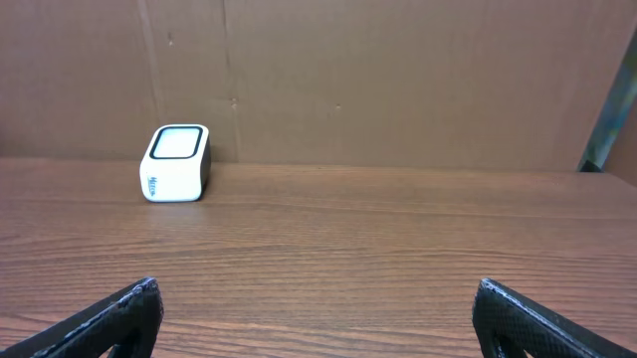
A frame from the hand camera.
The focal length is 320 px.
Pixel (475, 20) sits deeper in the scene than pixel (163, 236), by 9.5 centimetres.
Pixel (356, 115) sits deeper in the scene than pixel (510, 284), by 24.7 centimetres.
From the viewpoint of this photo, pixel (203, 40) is 55.3 centimetres away.
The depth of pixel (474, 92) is 57.0 centimetres.
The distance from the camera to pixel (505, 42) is 53.1 centimetres.
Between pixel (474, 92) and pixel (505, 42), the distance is 9.0 centimetres.
